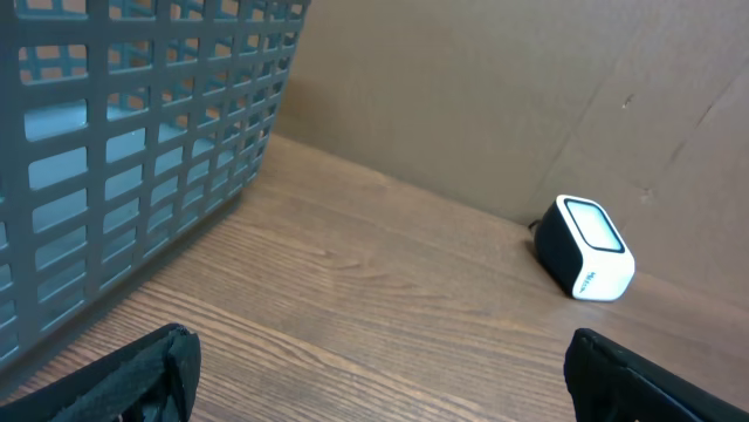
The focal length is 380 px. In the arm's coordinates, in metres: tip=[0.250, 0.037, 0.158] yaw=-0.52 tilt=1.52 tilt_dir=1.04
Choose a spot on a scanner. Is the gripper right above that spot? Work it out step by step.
Scanner: at (585, 247)
Going straight down, the gripper lands: below the picture
Error right in the picture ≈ 0.297 m
Error up in the picture ≈ 0.313 m
Picture right, in the arm's axes = (cos(yaw), sin(yaw)) = (cos(-0.52), sin(-0.52)) = (0.868, -0.497)
Picture up, in the arm's axes = (-sin(yaw), cos(yaw)) = (0.497, 0.868)
Move = error right × picture right + error up × picture up = 0.297 × (0.868, -0.497) + 0.313 × (0.497, 0.868) = (0.413, 0.124) m
New position = tip + move = (0.250, 0.037) + (0.413, 0.124) = (0.663, 0.161) m
Length of the move = √(0.413² + 0.124²) = 0.431 m
Lined up (within 0.02 m)? 0.431 ≥ 0.02, so no
